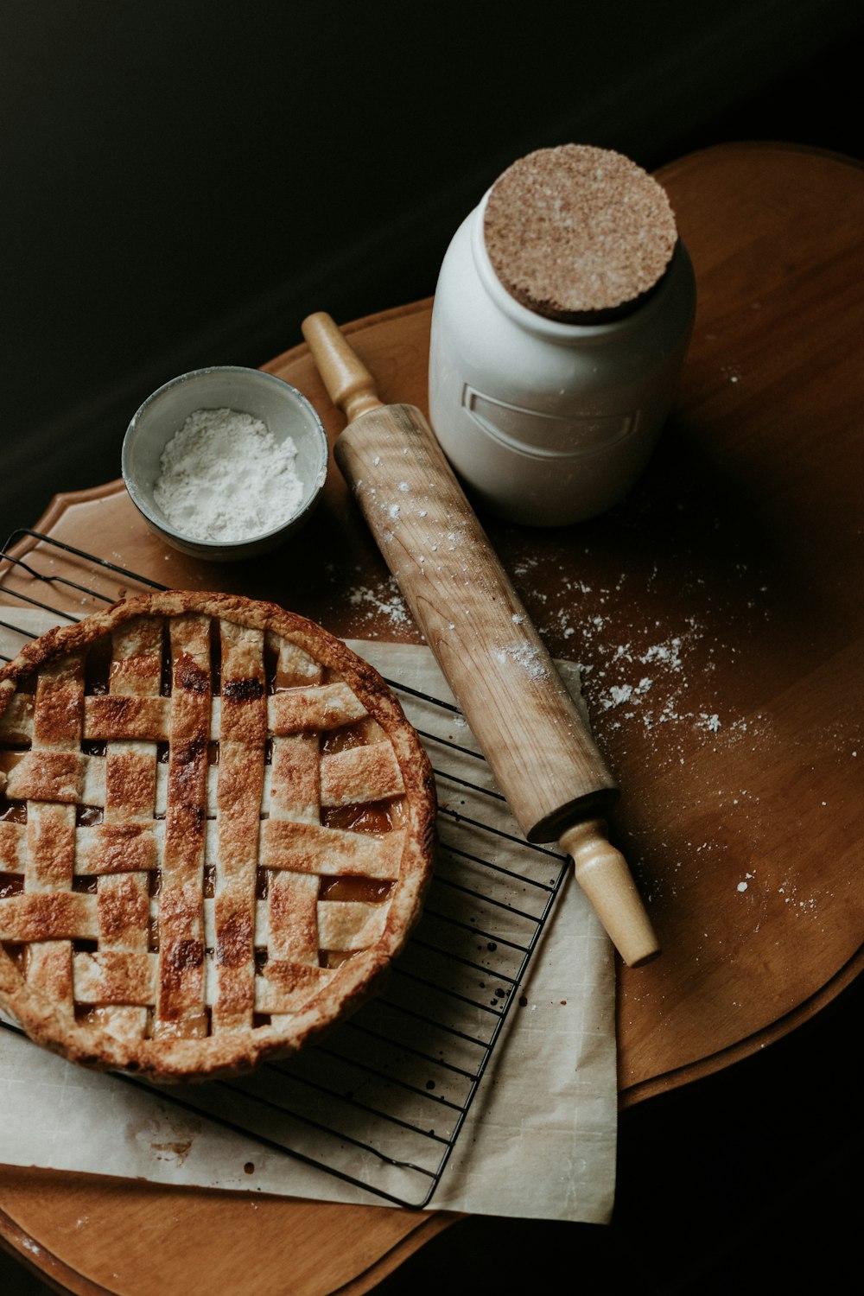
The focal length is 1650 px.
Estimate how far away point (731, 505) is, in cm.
99.8
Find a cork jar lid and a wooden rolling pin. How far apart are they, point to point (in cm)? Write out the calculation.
Cork jar lid: at (579, 232), depth ≈ 82.0 cm
Wooden rolling pin: at (478, 634), depth ≈ 90.0 cm
Gap in the image plane ≈ 20.5 cm
Depth gap = 90.0 − 82.0 = 8.0 cm
Total distance = √(gap in the image plane² + depth gap²) = √(20.5² + 8.0²) = 22.0 cm
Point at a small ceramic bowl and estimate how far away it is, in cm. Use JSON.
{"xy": [238, 399], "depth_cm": 96.7}
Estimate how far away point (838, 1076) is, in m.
1.209
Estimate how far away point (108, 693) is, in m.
0.904
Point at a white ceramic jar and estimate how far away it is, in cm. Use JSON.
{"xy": [548, 389], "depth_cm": 84.2}
